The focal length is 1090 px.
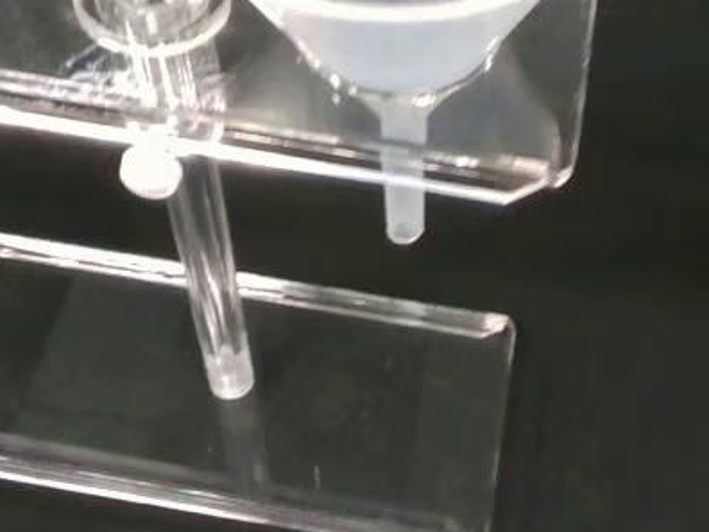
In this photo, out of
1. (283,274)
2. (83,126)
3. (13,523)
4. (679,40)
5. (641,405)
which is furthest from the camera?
(679,40)

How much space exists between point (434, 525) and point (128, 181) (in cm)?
17.1

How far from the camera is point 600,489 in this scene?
0.38m

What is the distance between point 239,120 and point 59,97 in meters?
0.04

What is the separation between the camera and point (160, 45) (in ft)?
0.80

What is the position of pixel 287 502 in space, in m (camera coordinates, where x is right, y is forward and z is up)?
(-0.023, 0.372, -0.081)

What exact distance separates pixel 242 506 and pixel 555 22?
203 mm

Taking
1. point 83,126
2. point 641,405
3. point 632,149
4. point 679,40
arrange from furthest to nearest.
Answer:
point 679,40
point 632,149
point 641,405
point 83,126

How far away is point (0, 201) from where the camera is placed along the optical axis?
45.3cm

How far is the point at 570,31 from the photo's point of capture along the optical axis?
9.61 inches

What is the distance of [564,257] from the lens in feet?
1.44

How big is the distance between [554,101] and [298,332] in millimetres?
202

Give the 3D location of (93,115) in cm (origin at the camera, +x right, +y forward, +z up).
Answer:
(-5.5, 23.5, 3.2)

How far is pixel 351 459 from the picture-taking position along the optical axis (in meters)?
0.38

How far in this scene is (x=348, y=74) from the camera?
0.22 metres

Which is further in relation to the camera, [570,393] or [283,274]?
[283,274]

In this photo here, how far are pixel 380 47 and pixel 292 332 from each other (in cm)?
21.9

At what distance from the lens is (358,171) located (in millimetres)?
229

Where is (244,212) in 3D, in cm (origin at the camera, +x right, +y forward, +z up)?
(-4.5, 45.2, 2.2)

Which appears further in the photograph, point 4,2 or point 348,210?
point 348,210

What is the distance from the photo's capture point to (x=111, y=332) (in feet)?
1.35

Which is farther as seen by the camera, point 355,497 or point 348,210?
point 348,210

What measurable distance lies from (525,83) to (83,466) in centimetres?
22.4
